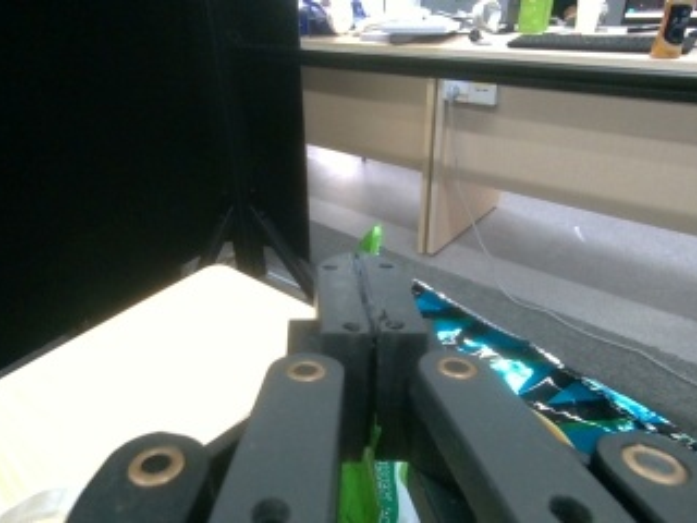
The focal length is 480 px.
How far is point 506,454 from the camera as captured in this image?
0.184 ft

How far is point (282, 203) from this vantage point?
4.750 ft

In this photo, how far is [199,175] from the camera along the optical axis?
141.5 cm

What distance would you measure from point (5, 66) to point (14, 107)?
0.088m

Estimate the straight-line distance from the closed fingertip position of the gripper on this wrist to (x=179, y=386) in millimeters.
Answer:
379

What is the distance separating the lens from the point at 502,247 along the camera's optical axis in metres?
1.848

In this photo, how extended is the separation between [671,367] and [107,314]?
1557mm

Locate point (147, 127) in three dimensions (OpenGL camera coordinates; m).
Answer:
(-0.552, 0.367, -1.254)

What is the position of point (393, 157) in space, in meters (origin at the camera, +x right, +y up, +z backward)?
(0.151, 0.360, -1.666)

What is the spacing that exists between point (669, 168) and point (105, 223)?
1437 millimetres

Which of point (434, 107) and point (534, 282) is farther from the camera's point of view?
point (534, 282)

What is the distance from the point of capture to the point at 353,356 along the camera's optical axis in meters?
0.080

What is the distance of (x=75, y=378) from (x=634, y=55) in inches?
52.78

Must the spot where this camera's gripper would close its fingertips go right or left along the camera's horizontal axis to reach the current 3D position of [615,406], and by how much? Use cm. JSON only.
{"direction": "right", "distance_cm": 9.3}

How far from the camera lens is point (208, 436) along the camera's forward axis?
0.391 m

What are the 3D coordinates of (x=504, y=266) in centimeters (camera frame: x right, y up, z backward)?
(55.0, -1.9, -173.4)

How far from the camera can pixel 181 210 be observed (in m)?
1.412

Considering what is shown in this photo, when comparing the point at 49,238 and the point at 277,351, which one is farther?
the point at 49,238

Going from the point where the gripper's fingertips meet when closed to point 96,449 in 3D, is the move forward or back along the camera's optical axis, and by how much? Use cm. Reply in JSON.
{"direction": "forward", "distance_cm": 26.7}

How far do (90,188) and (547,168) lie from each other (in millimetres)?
1240

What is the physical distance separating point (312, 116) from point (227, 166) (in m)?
0.498

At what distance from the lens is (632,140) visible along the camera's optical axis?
120.6 centimetres

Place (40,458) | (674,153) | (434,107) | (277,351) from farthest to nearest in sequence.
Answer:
1. (434,107)
2. (674,153)
3. (277,351)
4. (40,458)

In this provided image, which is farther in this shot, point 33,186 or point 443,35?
point 443,35

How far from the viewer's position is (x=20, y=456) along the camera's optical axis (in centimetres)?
37.3

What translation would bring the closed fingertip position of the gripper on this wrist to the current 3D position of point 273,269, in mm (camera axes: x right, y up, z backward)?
(-266, -20, -1538)

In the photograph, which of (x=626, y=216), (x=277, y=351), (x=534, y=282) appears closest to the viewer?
(x=277, y=351)
